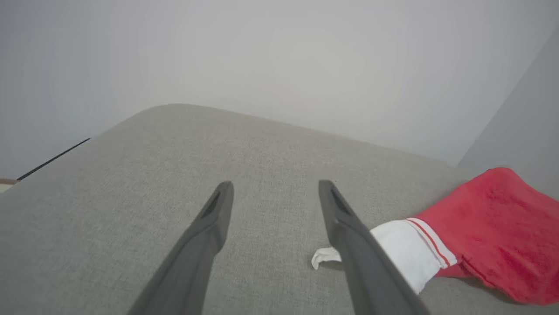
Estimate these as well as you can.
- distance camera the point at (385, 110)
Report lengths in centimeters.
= 64.3
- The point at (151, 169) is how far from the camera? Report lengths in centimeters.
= 27.7
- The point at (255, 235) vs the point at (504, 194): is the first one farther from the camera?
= No
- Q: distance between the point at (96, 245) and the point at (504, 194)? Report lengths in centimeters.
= 47.0
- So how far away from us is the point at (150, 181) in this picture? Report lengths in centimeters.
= 26.0
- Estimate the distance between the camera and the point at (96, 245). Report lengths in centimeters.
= 19.0
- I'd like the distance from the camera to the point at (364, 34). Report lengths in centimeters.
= 53.3
